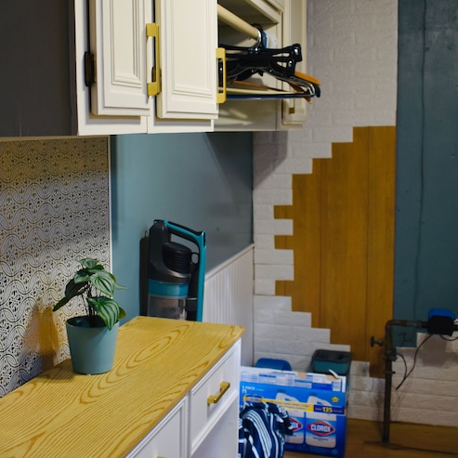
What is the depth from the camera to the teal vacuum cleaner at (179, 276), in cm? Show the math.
Edge pixels: (176, 223), (173, 318)
Physical size across the line of sight: about 31.0 cm
Size in the image = sqrt((176 - 173)^2 + (318 - 223)^2) = 95 px
Focal length: about 740 px
Distance = focal length * physical size / size in the image = 740 * 31.0 / 95 = 241.5 cm
